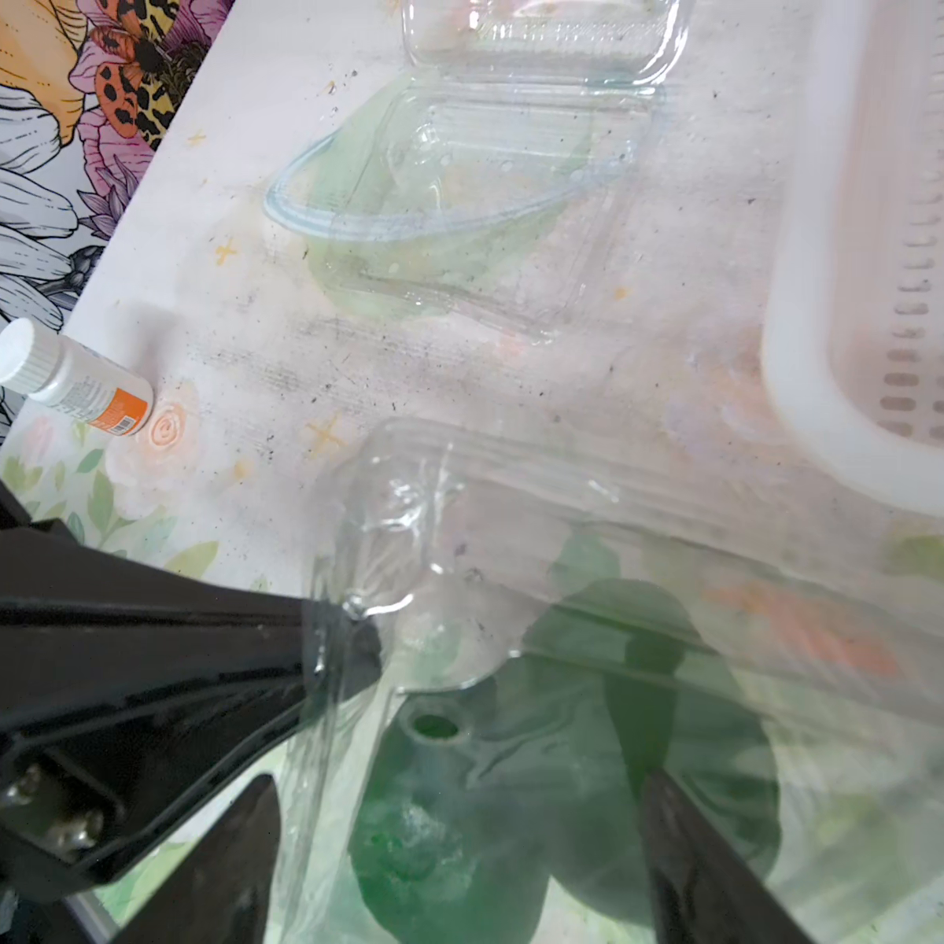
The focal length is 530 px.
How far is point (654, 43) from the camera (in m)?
0.294
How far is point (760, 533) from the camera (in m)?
0.213
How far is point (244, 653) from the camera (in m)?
0.109
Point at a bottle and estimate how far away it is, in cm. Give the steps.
Position in the image: (40, 365)
Edges: (57, 408), (86, 348)
Size in pixels = √((86 - 57)² + (408 - 348)²) = 67 px
Real size ≈ 3.9 cm
Depth = focal length × real size / size in pixels = 530 × 3.9 / 67 = 30.9 cm
